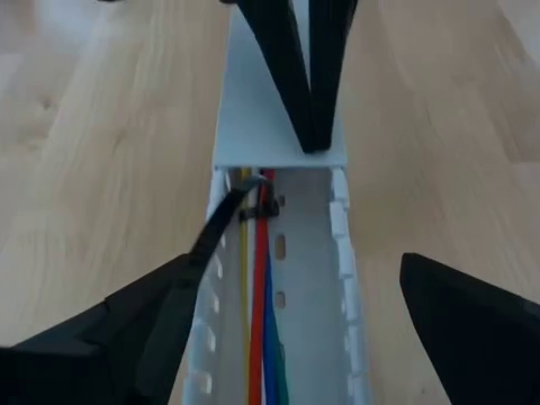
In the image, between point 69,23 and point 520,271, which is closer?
point 520,271

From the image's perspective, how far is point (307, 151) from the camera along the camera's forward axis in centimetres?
12.9

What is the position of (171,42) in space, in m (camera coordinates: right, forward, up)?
(-0.069, 0.257, 0.113)

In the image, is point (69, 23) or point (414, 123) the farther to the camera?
point (69, 23)

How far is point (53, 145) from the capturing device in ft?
0.68

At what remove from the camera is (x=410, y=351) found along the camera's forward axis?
0.14 m

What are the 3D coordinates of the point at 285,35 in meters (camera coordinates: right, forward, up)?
(0.005, 0.115, 0.053)

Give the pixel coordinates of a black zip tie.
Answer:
(269, 209)

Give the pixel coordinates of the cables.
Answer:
(260,309)

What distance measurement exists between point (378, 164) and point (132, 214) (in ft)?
0.42

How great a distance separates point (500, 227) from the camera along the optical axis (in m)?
0.16

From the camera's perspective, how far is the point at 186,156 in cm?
19.8

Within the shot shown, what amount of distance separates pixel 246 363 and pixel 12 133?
0.632 ft

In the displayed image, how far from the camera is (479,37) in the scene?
0.795 ft

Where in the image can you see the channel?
[342, 280]

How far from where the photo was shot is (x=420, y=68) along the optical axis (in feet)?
0.75

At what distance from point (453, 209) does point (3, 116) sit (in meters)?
0.26

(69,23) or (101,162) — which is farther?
(69,23)

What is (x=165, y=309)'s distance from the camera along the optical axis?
81 mm

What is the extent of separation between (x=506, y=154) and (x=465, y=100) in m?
0.04
